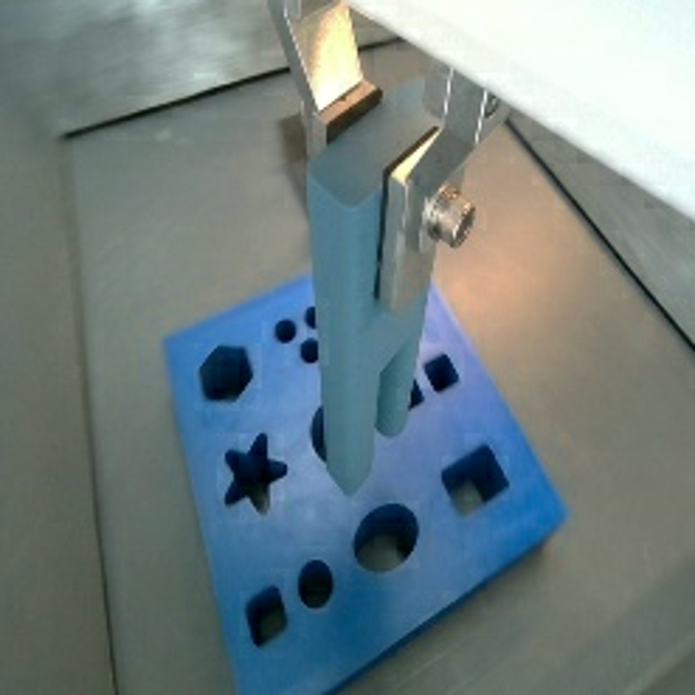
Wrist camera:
Need to know if the surface at (513,330) is further from the camera than the surface at (203,465). Write 1 for yes and 0 for no. -> 1
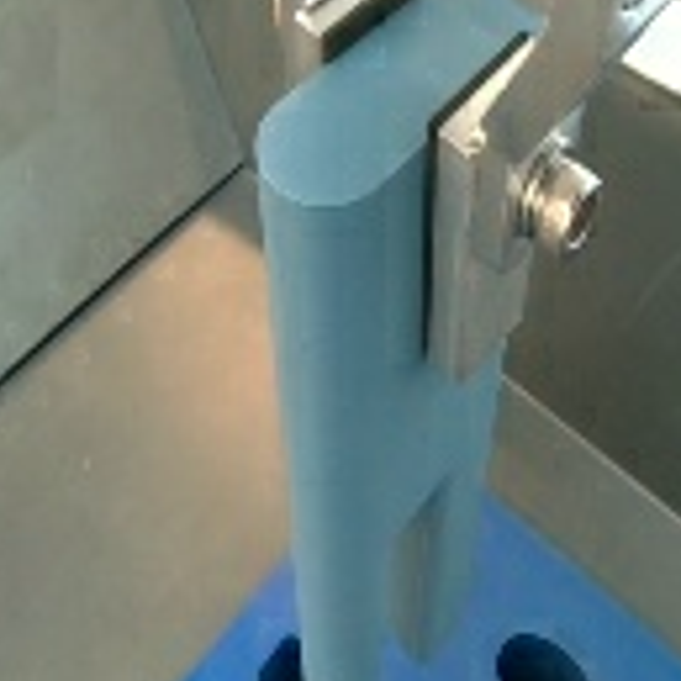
Need to know if the surface at (277,578) is further from the camera than the surface at (34,519). Write 1 for yes and 0 for no. -> 0
